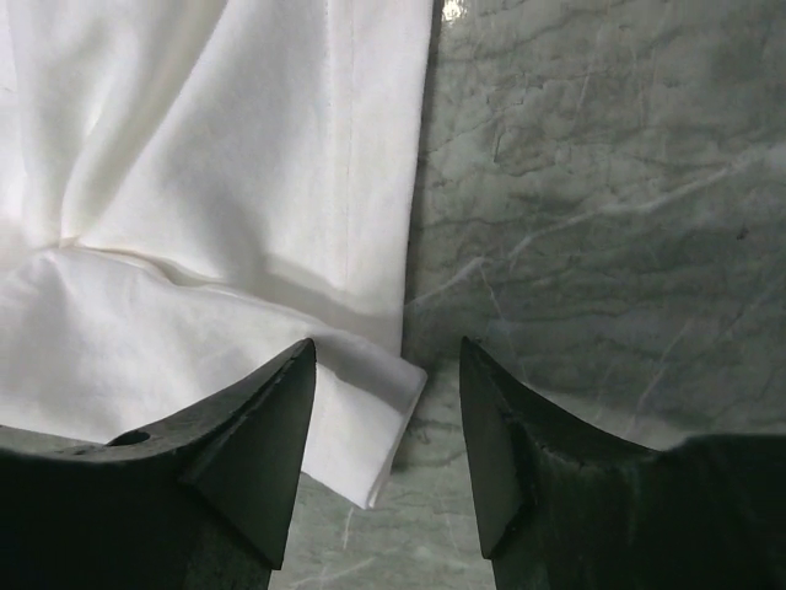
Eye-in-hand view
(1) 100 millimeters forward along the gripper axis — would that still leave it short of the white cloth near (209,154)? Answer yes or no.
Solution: no
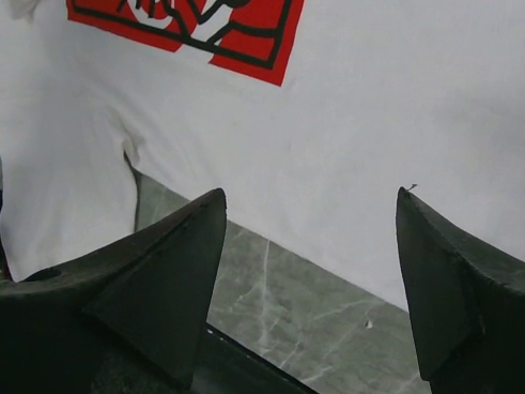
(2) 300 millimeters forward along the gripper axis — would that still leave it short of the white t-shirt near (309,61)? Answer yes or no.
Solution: no
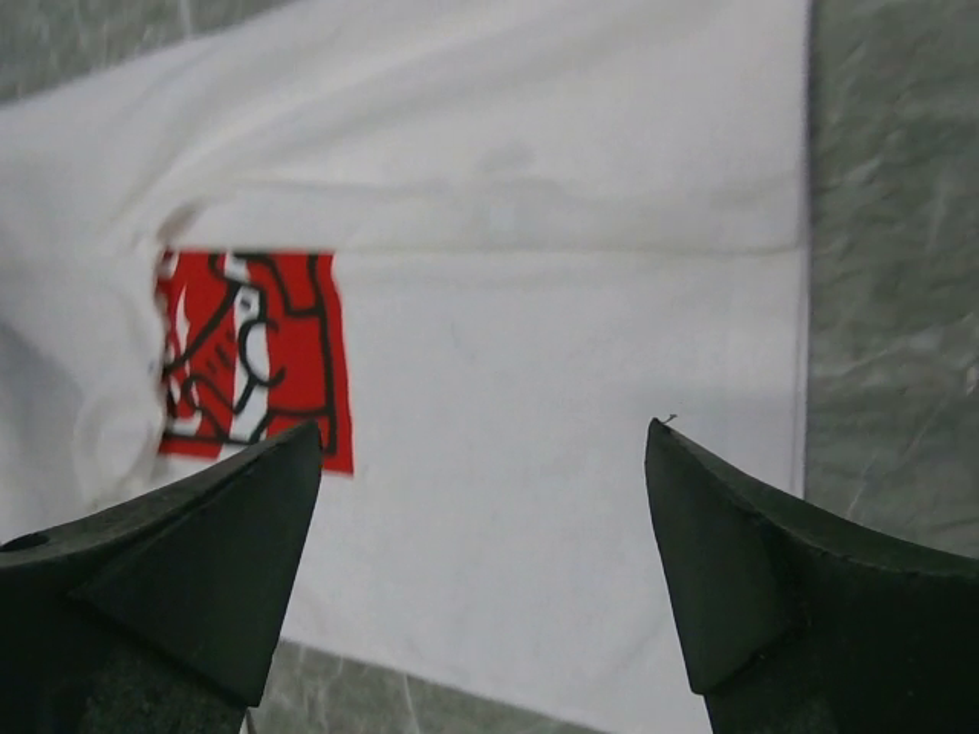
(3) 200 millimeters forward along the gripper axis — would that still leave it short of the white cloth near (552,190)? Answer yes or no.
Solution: no
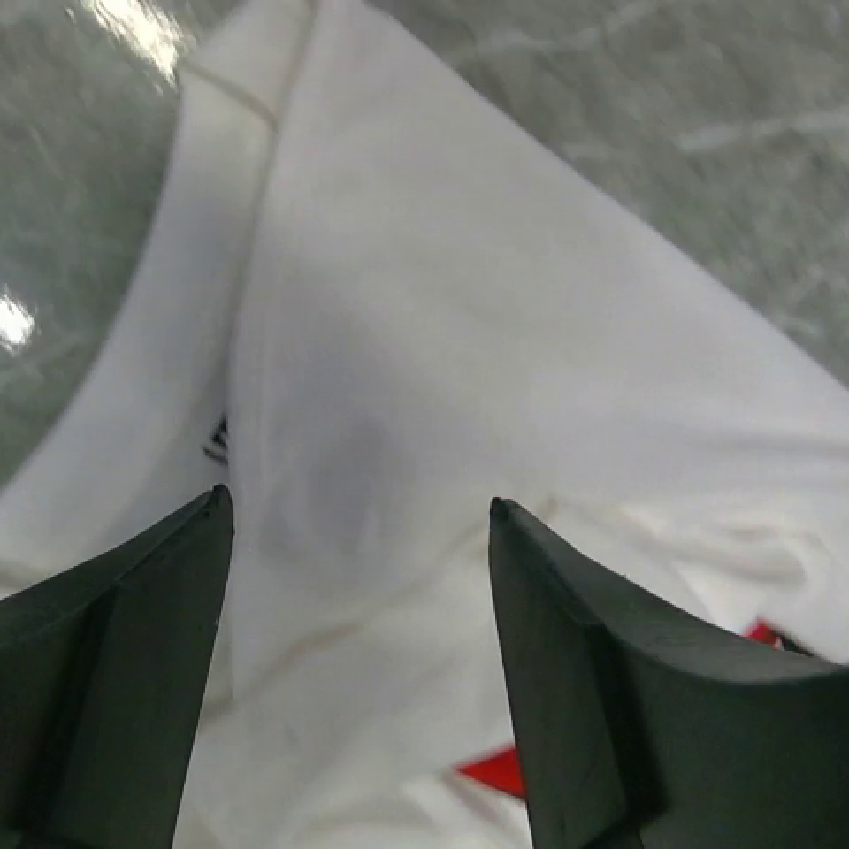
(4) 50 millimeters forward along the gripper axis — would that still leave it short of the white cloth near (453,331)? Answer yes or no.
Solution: yes
